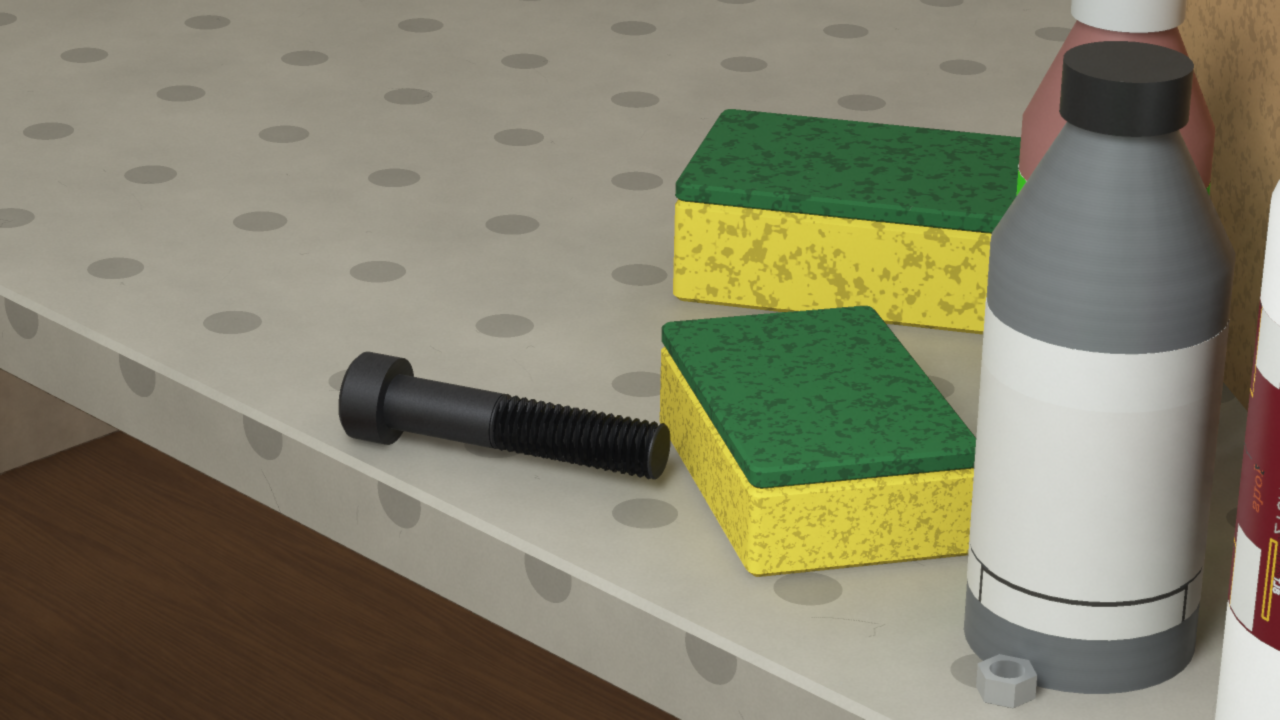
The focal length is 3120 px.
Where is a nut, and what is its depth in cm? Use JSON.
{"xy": [1006, 681], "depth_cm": 74.9}
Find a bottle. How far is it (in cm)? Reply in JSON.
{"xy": [1101, 388], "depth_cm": 72.5}
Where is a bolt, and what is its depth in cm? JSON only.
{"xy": [493, 420], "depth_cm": 85.6}
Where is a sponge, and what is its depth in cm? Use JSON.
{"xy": [842, 217], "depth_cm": 94.9}
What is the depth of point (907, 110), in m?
1.14
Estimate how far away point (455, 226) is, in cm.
102.8
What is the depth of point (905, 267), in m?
0.95
